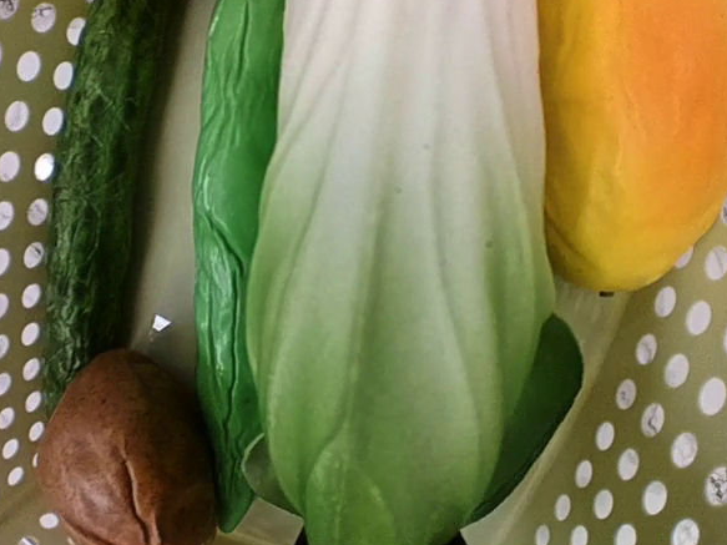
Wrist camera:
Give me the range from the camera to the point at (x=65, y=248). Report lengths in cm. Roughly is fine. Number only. 11
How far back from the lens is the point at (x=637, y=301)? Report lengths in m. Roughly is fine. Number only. 0.11
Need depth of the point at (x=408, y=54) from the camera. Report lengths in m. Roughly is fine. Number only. 0.05
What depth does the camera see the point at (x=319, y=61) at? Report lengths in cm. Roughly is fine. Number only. 5
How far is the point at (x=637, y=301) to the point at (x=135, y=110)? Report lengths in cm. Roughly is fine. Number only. 16
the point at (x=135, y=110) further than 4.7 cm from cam Yes
